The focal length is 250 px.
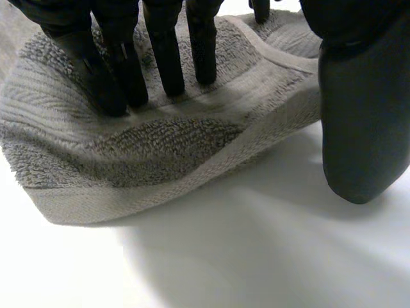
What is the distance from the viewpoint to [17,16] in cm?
57.8

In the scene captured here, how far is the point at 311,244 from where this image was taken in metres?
0.19

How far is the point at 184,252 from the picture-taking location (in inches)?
7.87

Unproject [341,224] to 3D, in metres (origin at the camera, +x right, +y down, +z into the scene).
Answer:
(0.109, 0.055, 0.200)

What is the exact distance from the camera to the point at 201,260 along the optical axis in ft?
0.64

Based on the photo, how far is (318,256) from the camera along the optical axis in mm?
185

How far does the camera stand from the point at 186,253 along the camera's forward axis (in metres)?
0.20

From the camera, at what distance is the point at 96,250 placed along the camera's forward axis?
0.689ft

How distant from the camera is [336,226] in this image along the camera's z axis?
0.653 feet

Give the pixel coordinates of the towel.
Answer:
(148, 144)
